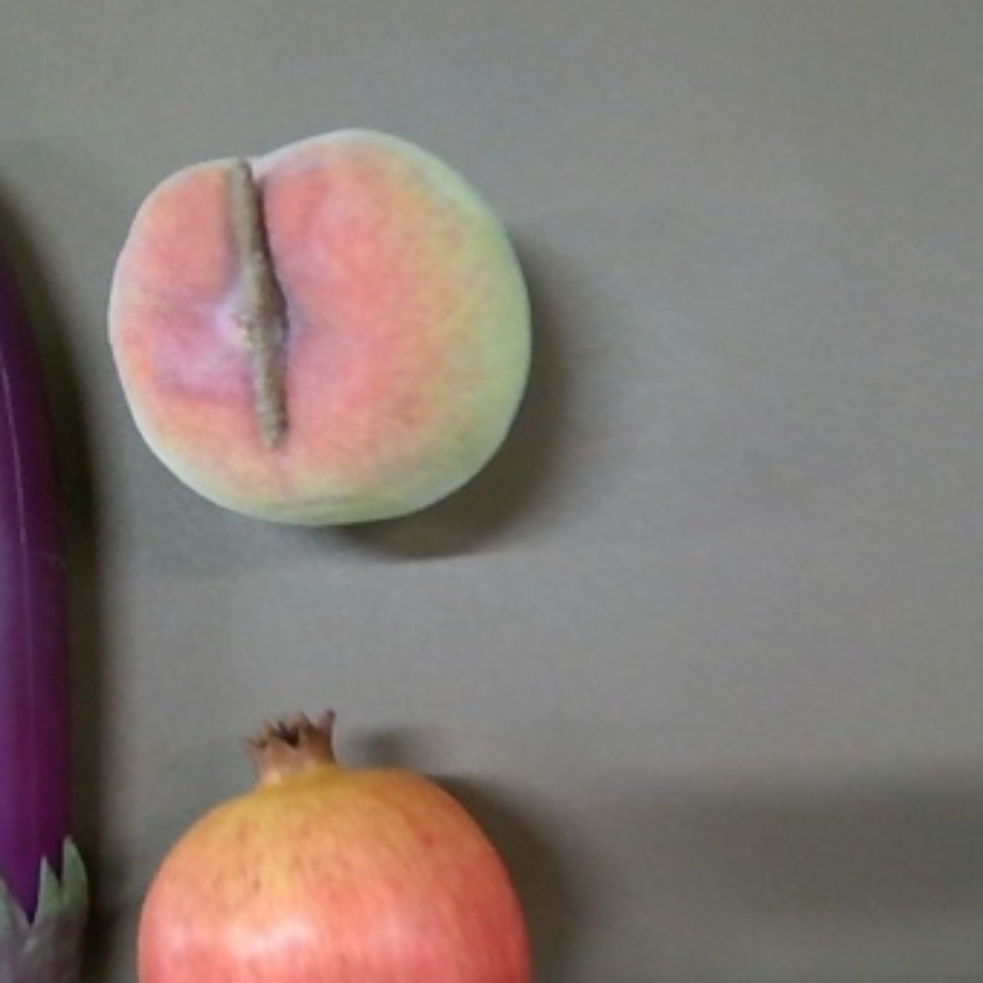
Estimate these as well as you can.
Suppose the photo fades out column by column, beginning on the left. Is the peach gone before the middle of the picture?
yes
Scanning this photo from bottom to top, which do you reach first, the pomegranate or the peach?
the pomegranate
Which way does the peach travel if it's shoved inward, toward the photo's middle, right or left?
right
